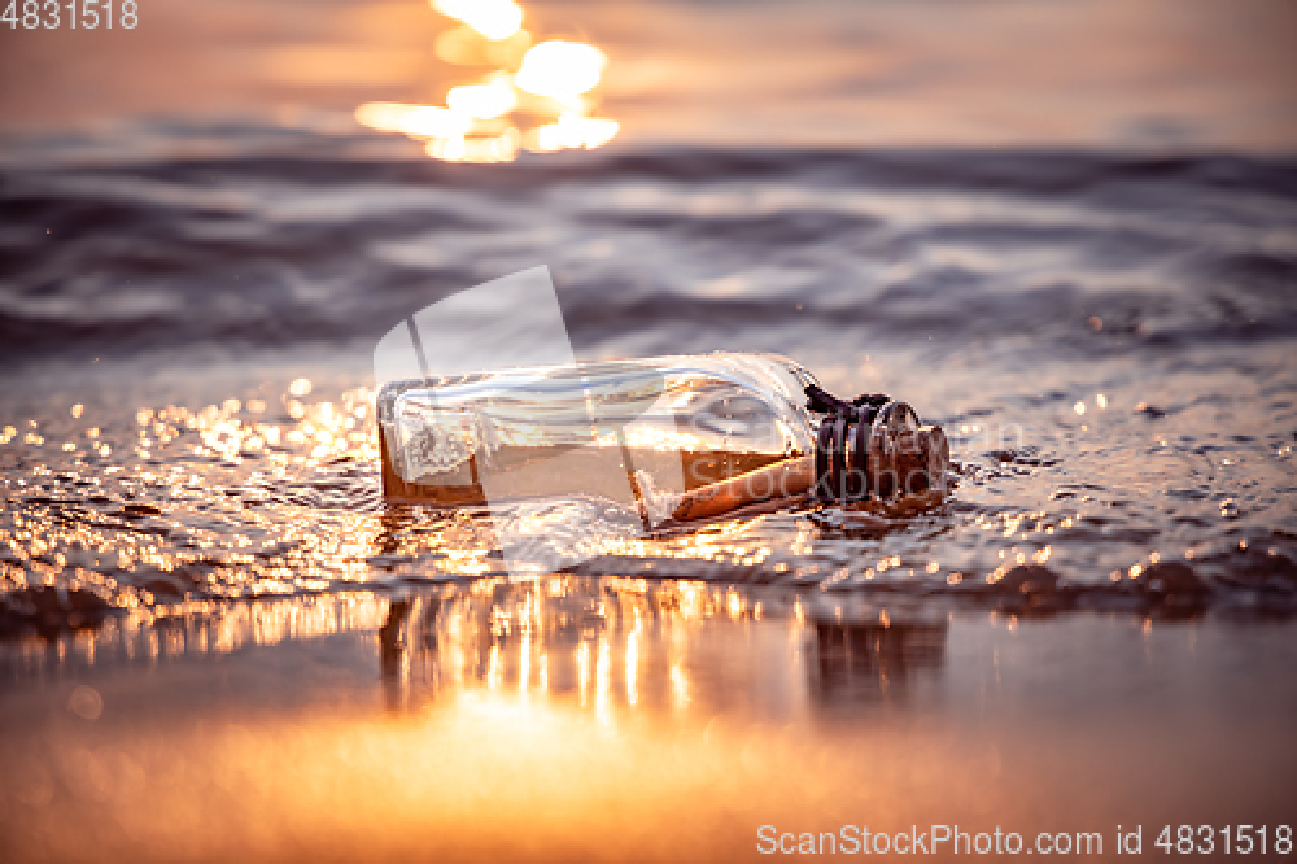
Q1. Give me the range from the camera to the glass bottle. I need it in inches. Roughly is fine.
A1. 17

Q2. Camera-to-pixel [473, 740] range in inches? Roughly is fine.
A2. 12

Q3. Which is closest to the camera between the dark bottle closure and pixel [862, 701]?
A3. pixel [862, 701]

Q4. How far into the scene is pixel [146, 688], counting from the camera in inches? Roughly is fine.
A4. 13

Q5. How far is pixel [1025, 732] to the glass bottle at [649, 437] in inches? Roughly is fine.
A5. 6

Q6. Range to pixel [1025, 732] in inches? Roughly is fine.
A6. 12

